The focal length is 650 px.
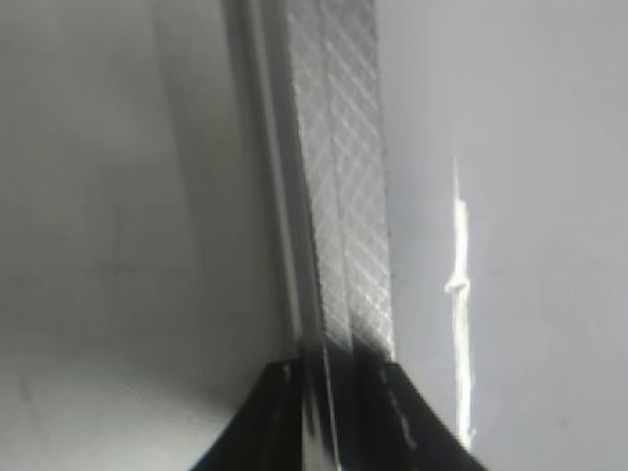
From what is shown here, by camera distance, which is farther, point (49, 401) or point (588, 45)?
point (588, 45)

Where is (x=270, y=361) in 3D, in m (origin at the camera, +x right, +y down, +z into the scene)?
(-0.008, 0.023, 0.117)

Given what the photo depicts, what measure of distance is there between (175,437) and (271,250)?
0.122 ft

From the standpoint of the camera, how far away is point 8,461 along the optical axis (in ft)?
0.33

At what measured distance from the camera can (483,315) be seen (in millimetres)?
134

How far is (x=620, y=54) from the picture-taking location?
130 millimetres

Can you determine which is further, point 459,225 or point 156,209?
point 459,225

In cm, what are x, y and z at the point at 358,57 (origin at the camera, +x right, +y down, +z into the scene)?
(0.7, -2.8, 10.1)

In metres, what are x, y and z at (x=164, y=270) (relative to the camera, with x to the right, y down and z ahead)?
(-0.024, 0.006, 0.103)

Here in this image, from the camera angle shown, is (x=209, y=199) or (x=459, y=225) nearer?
(x=209, y=199)

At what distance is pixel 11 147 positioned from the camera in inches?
3.44

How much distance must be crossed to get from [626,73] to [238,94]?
0.08 m

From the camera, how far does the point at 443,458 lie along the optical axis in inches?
3.35

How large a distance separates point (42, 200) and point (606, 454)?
0.15 metres

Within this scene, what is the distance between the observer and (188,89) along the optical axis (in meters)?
0.10

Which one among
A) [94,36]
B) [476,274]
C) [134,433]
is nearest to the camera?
[94,36]

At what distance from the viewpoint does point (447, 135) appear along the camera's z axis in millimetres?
117

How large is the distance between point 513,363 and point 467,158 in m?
0.05

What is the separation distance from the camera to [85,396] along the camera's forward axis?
0.10 metres

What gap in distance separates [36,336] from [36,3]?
0.05 metres

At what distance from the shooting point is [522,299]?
138 mm

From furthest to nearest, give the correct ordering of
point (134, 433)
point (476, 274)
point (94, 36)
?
point (476, 274) > point (134, 433) > point (94, 36)
